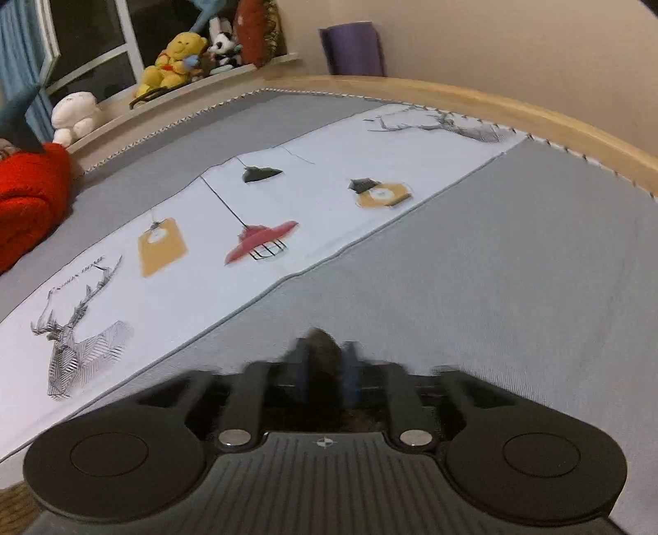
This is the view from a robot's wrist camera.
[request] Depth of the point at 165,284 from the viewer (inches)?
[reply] 10.9
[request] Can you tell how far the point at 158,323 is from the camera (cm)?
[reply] 24.0
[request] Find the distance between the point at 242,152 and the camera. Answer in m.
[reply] 0.515
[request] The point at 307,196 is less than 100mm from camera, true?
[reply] No
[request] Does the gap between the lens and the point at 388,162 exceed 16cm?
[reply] Yes
